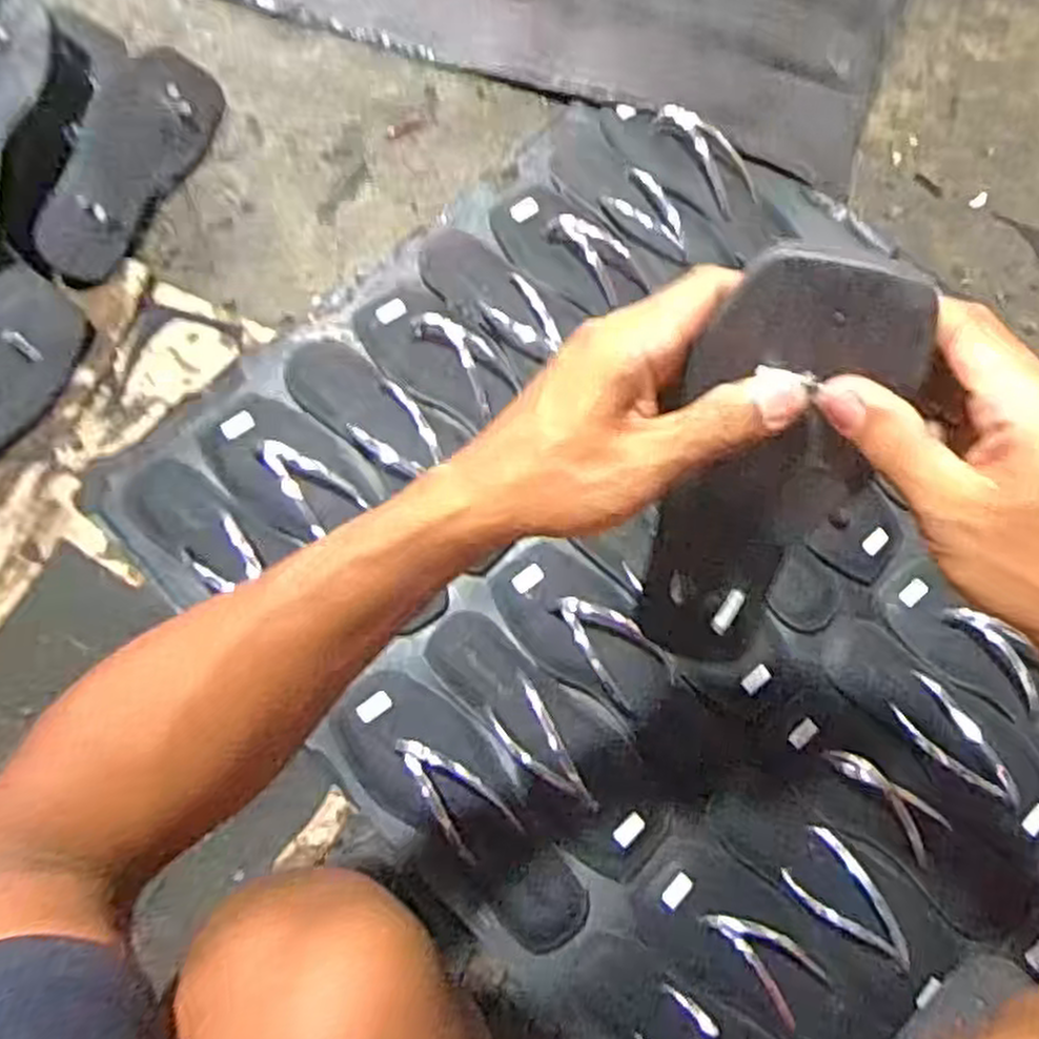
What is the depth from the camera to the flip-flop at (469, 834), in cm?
65.7
